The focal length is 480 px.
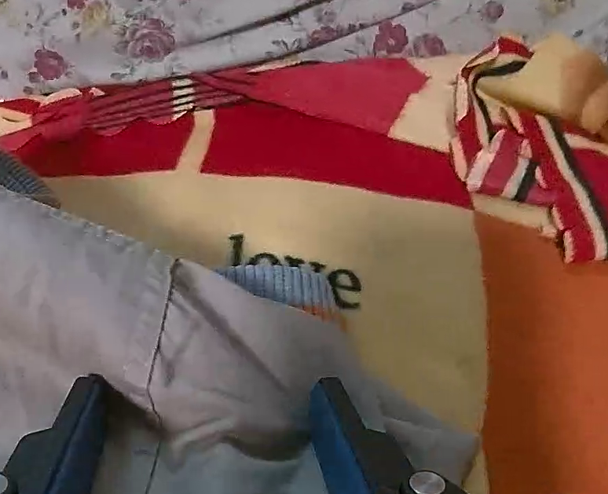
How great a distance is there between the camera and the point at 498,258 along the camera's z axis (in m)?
0.188

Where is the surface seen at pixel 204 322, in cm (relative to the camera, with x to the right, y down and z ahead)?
(-2.4, 1.8, 11.4)

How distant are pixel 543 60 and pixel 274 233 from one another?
0.180 metres

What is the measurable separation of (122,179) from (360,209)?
126 millimetres

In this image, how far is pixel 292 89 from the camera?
26.8 centimetres

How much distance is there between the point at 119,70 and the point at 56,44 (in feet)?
0.154

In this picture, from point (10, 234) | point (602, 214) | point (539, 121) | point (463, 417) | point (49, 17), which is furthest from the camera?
point (49, 17)

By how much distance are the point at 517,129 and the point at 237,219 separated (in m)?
0.147

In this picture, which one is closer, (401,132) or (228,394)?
(228,394)

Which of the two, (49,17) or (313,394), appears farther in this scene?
(49,17)

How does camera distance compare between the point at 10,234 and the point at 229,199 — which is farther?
the point at 229,199

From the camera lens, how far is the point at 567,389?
0.149m

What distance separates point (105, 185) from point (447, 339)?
0.186 metres

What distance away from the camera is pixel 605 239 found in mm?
178

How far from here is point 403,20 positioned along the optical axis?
0.272 m

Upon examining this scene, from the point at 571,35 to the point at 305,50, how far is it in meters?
0.183

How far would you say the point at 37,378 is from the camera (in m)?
0.107

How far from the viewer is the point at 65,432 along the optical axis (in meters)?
0.084

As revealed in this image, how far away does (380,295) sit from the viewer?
180 mm

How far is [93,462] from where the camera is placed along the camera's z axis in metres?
0.091

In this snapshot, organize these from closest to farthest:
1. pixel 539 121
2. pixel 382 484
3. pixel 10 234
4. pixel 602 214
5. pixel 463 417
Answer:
pixel 382 484
pixel 10 234
pixel 463 417
pixel 602 214
pixel 539 121

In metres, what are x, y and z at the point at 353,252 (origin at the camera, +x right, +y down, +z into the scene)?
(0.020, 0.002, 0.195)

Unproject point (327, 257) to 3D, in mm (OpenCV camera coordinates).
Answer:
(9, 4, 194)
